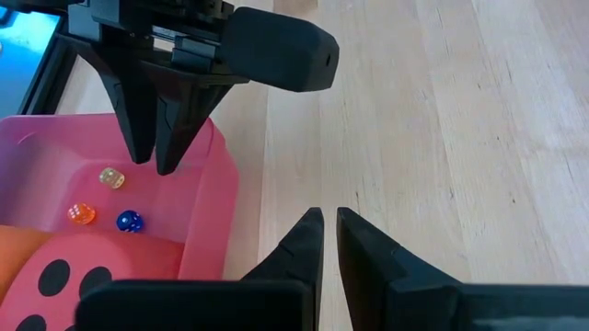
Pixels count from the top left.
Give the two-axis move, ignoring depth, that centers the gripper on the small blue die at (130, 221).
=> Lining up the fingers on the small blue die at (130, 221) means moving them 5.9 inches to the left and 2.7 inches down.
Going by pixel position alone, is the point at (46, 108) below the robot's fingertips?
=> No.
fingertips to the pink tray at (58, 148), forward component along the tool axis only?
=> The remaining forward travel before the fingers are even with the pink tray is 6.3 inches.
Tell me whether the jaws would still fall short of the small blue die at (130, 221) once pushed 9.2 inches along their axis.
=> no
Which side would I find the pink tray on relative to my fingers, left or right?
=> To line up with the pink tray, the gripper must shift left.
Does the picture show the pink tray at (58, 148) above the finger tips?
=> Yes.
